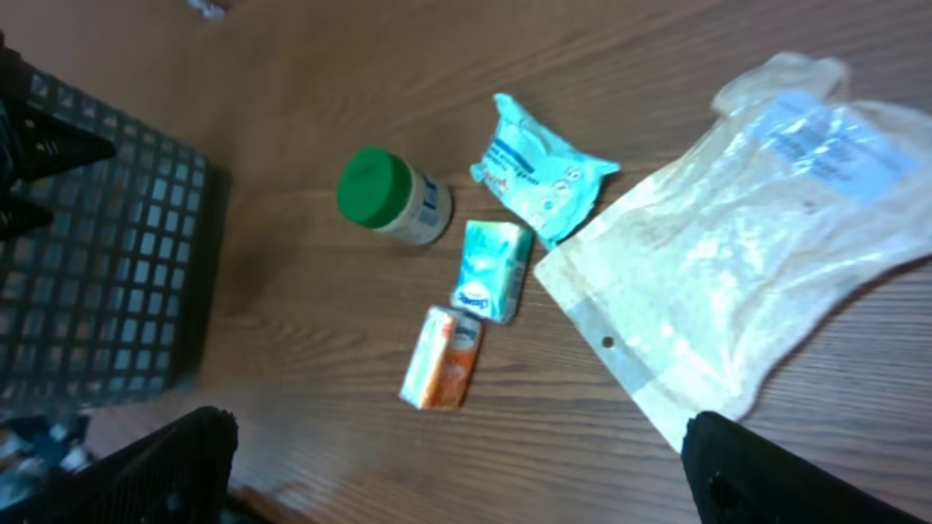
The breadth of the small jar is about 59 millimeters.
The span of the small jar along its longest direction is 100 millimeters.
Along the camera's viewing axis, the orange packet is 355 millimeters out.
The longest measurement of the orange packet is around 76 millimeters.
